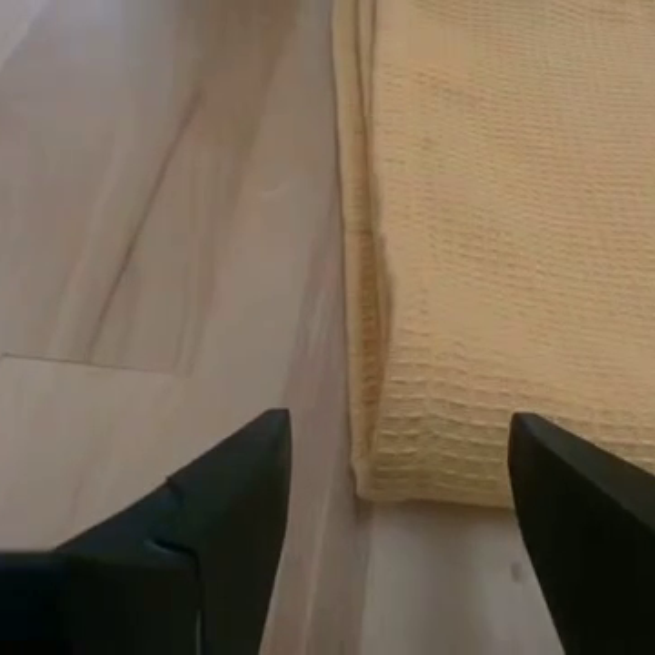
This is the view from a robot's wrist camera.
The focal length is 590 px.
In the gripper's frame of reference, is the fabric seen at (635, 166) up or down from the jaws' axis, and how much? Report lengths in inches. 1.5 in up
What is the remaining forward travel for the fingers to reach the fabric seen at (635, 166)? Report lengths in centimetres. 10.0 cm
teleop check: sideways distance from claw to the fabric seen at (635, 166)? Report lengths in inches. 3.2 in right
